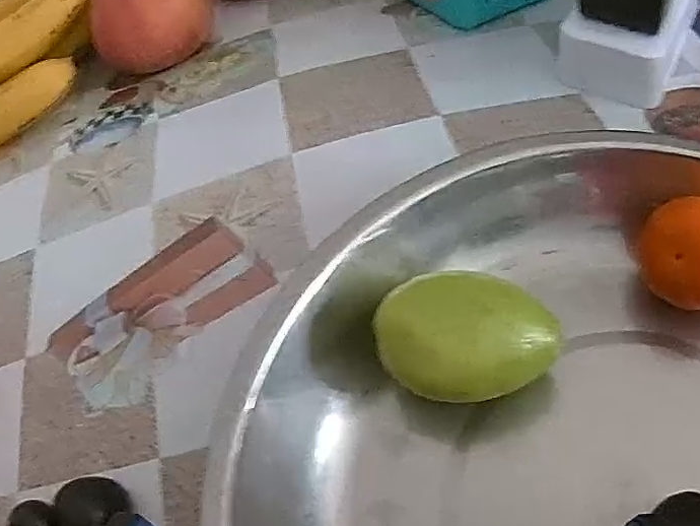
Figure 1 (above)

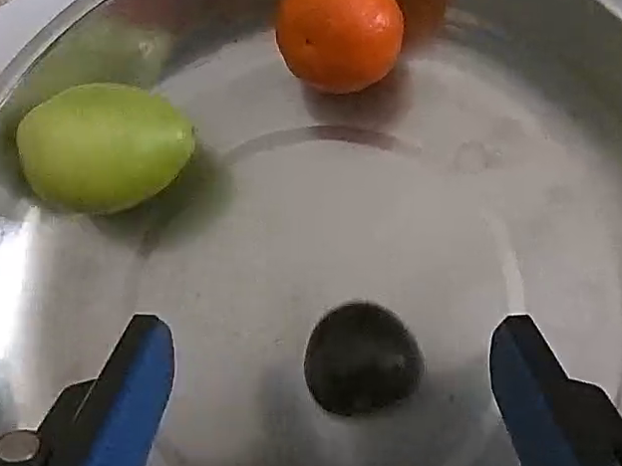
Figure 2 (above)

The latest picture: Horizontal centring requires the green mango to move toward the right.
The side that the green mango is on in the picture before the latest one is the right.
